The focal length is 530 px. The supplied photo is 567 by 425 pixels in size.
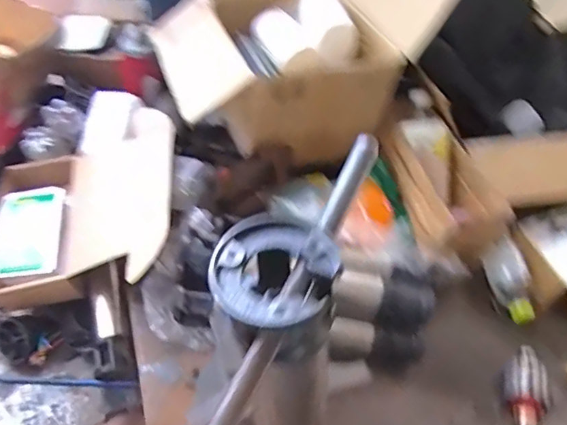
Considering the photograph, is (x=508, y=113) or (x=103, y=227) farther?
(x=508, y=113)

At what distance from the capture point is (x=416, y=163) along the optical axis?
901mm

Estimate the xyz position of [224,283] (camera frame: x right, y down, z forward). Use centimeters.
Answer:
(-3.4, 4.1, 30.1)

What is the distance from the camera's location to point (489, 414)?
0.792m

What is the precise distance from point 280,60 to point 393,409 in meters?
0.646

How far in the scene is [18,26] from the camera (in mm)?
1197

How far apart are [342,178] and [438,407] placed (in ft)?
1.953

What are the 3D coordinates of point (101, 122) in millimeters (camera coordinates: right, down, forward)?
(-340, -169, 969)

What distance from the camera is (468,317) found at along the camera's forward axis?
0.919 metres

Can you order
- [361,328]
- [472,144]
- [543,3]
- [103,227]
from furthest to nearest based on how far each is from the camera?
[543,3] > [472,144] > [103,227] > [361,328]

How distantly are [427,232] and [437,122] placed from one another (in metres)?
0.214

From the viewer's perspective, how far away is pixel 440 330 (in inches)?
36.37

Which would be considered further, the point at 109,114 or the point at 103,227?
the point at 109,114

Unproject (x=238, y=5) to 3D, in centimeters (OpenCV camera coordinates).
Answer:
(-8.7, -39.5, 100.8)

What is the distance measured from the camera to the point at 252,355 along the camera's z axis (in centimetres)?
30.3

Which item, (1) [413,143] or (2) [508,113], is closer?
(1) [413,143]

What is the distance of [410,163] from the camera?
2.988 feet

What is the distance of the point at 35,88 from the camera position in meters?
1.032

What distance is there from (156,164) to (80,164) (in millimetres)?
181

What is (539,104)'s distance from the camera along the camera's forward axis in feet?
3.530

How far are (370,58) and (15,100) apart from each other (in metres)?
0.670

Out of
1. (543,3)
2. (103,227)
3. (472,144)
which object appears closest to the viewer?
(103,227)

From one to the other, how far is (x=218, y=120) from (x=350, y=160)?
765 millimetres
